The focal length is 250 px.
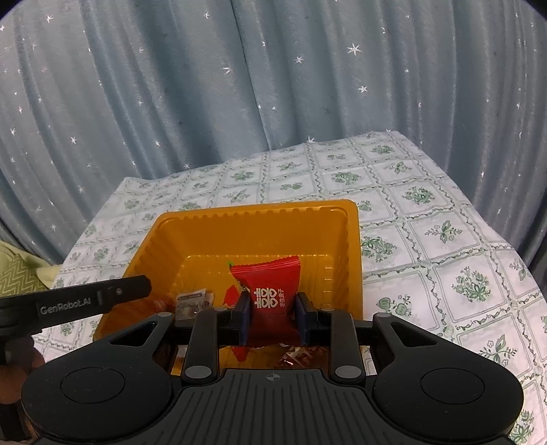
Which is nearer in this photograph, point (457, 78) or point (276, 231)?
point (276, 231)

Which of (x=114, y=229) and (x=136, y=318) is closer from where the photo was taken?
(x=136, y=318)

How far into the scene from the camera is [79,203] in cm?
71.0

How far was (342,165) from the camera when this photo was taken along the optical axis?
0.466 m

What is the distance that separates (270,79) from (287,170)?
0.759ft

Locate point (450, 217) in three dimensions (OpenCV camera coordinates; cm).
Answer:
(25.2, -2.7, 29.8)

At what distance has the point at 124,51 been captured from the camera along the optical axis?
0.430 metres

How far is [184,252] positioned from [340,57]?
52.9cm

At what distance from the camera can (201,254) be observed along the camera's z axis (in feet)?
1.192

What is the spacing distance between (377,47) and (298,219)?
471mm

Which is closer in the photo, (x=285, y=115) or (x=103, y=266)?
(x=103, y=266)

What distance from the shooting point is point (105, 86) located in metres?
0.483

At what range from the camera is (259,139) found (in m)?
0.593

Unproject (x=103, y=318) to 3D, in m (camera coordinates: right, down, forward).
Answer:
(-0.193, 0.093, 0.235)

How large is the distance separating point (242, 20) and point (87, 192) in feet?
2.344

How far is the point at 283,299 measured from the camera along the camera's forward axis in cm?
13.8

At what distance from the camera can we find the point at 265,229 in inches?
12.31
